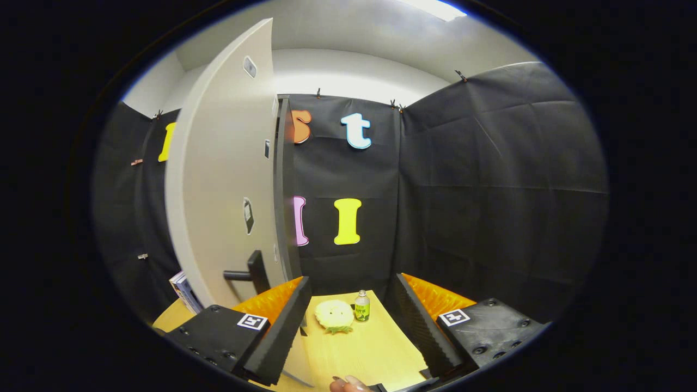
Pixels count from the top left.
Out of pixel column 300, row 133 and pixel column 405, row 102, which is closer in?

pixel column 300, row 133

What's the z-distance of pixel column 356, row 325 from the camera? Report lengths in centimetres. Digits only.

57.0

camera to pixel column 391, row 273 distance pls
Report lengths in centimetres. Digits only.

111.2

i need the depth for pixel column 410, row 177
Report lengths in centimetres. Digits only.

100.4

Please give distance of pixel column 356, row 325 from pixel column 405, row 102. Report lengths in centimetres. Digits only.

150.5

